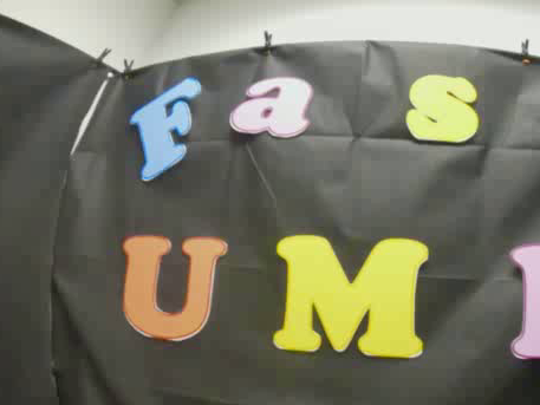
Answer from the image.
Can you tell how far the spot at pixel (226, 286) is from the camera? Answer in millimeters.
~940 mm.
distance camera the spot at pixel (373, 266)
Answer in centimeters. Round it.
~83 cm.
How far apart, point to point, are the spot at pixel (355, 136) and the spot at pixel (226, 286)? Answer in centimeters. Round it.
~54 cm.
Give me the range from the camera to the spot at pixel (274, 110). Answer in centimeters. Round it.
~107 cm.
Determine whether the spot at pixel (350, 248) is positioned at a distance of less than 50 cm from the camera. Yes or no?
No.
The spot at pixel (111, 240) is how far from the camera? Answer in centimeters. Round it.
~109 cm.
